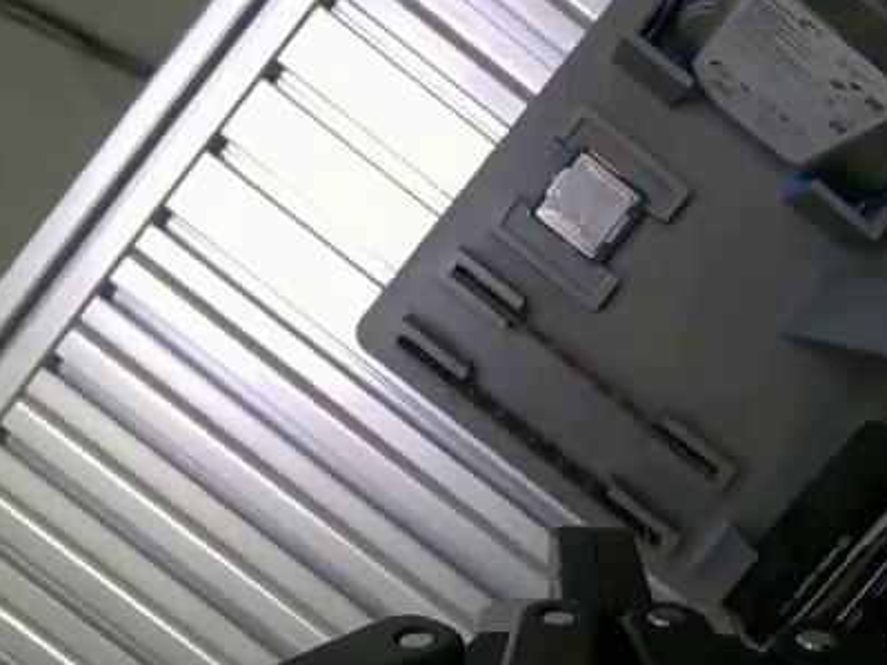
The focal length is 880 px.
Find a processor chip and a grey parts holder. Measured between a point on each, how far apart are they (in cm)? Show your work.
Processor chip: at (587, 203), depth: about 35.5 cm
Grey parts holder: at (594, 312), depth: about 36.8 cm
Difference in the image plane: about 4.4 cm
Depth difference = 36.8 - 35.5 = 1.3 cm
Distance = sqrt(difference in the image plane^2 + depth difference^2) = sqrt(4.4^2 + 1.3^2) = 4.6 cm
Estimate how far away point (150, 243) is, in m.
0.373
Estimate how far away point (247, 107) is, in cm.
36.8
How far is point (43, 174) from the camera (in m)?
1.128
